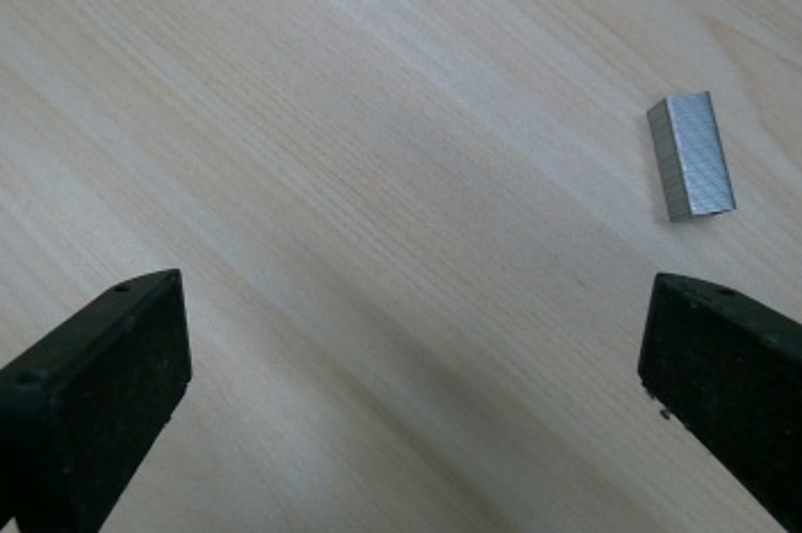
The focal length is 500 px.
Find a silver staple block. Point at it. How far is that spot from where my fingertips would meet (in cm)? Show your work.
Where the fingertips would meet: pixel (409, 288), depth ≈ 11.2 cm
Silver staple block: pixel (696, 176), depth ≈ 13.2 cm
Forward = object depth − fingertip depth = 13.2 − 11.2 = 2.0 cm
Right of the fingertips ≈ 7.8 cm
Down from the fingertips ≈ -2.9 cm
Total distance = √(forward² + right² + down²) = √(2.0² + 7.8² + (-2.9)²) = 8.6 cm
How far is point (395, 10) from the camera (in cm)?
15.3
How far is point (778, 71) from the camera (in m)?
0.144
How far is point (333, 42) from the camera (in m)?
0.153
